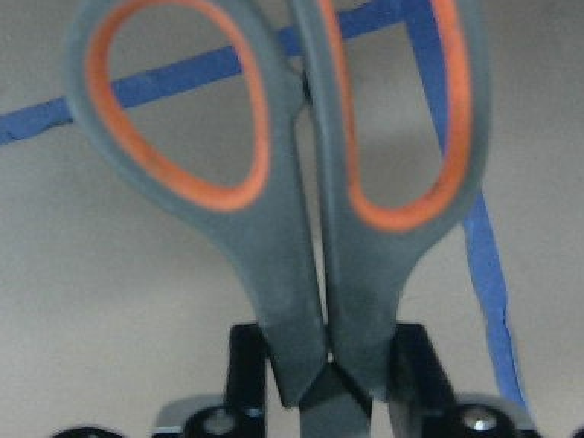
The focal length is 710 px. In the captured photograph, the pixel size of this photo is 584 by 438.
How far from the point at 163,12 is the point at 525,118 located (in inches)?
4.86

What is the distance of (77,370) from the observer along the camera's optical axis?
0.260 m

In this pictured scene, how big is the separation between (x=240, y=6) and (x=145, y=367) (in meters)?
0.137

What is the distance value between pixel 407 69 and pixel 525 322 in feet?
0.316

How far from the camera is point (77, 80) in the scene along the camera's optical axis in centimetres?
17.2

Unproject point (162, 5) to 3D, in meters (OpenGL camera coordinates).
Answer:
(-0.042, 0.070, -0.228)

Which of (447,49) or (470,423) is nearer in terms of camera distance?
(470,423)

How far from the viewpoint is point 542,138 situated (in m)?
0.233

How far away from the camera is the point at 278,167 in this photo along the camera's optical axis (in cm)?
14.3

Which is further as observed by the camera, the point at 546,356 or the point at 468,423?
the point at 546,356

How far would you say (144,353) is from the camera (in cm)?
25.6

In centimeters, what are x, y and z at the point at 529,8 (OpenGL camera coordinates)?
(7.6, 6.7, -22.4)

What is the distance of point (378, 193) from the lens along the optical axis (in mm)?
238

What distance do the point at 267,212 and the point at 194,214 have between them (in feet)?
0.050

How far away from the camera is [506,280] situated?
9.61 inches

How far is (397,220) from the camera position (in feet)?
0.483

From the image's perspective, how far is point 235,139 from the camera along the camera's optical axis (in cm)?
23.6

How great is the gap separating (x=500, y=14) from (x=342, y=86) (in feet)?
0.341

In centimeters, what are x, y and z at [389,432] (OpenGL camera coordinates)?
(3.6, -7.8, -26.2)

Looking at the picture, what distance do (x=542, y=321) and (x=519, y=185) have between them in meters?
0.049

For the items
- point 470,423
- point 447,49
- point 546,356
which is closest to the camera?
point 470,423

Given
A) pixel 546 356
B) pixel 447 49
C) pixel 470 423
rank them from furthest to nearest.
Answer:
1. pixel 546 356
2. pixel 447 49
3. pixel 470 423
